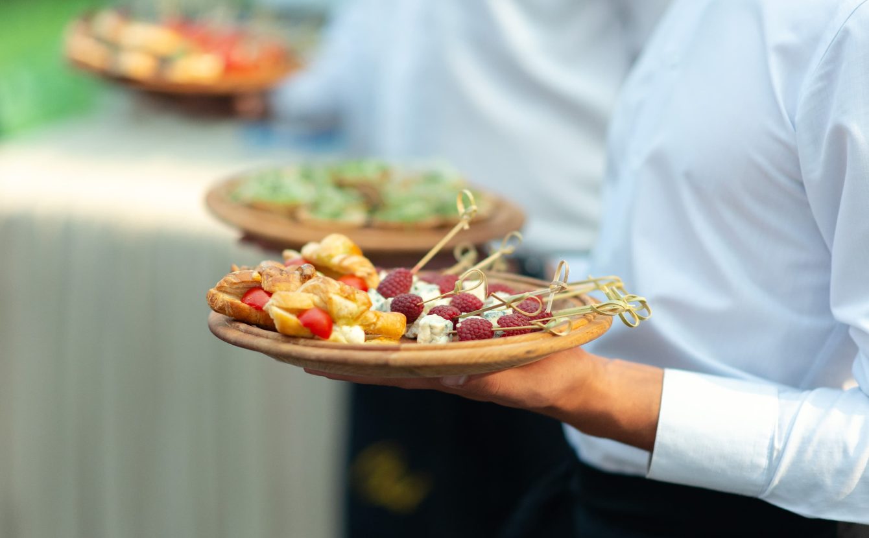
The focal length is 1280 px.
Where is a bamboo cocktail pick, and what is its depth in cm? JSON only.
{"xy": [567, 290], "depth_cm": 93.2}
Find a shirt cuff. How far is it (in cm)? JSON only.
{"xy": [714, 432], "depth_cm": 92.8}
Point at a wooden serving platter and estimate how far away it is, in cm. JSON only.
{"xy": [410, 350], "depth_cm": 77.6}
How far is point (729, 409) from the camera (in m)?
0.926
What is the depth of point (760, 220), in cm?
94.0
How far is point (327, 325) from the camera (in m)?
0.803
